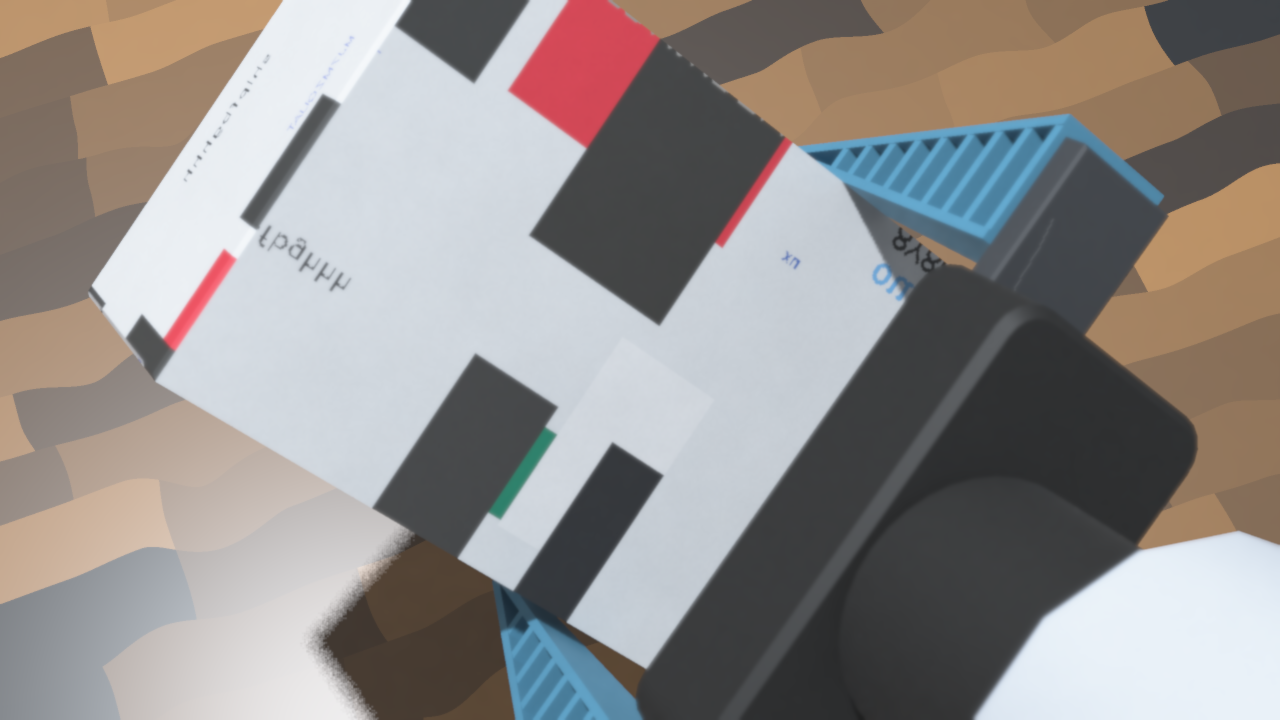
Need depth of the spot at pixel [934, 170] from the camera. 0.34 m
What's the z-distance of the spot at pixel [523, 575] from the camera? 0.35 m
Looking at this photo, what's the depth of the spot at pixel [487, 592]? 0.50 m
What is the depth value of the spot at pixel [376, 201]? 0.33 m
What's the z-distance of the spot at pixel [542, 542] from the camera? 0.35 m
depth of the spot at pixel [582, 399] 0.35 m
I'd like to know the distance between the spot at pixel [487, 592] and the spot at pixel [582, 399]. 0.16 m
